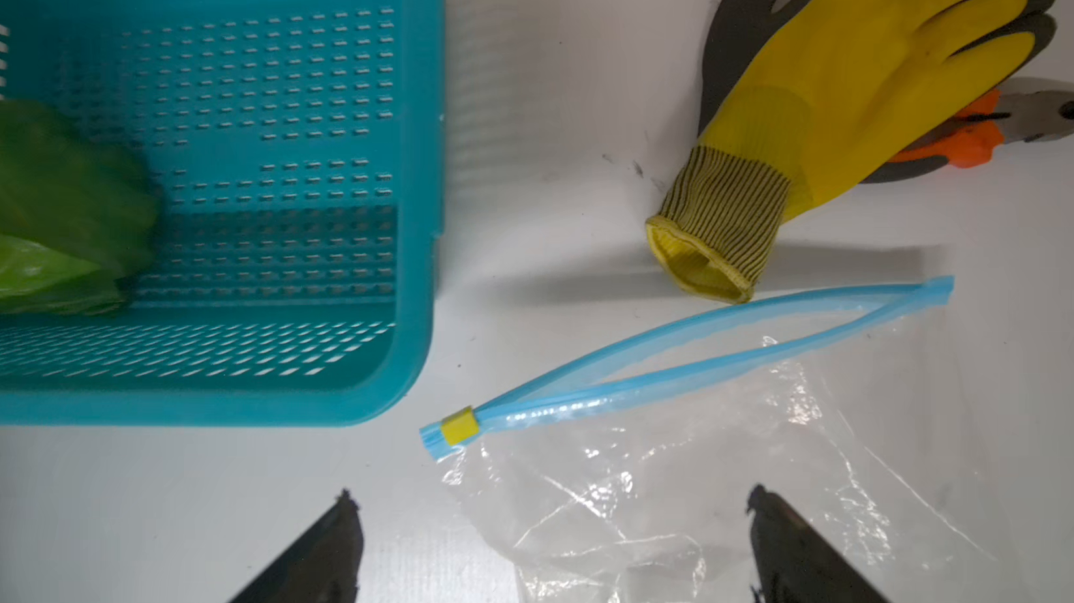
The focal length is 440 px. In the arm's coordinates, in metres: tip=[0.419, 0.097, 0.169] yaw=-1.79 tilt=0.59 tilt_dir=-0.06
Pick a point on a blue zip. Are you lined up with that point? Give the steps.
Blue zip: at (692, 377)
Where the gripper would land: (577, 411)
Error right in the picture ~ 0.063 m
Error up in the picture ~ 0.017 m
Picture right, in the arm's axes = (cos(yaw), sin(yaw)) = (cos(-1.79), sin(-1.79)) = (-0.217, -0.976)
Picture up, in the arm's axes = (-sin(yaw), cos(yaw)) = (0.976, -0.217)
Move = error right * picture right + error up * picture up = 0.063 * (-0.217, -0.976) + 0.017 * (0.976, -0.217) = (0.003, -0.065) m
New position = tip + move = (0.419, 0.097) + (0.003, -0.065) = (0.422, 0.032) m
Distance to move = sqrt(0.003**2 + (-0.065)**2) = 0.065 m
Lined up (within 0.02 m)? 0.065 >= 0.02, so no
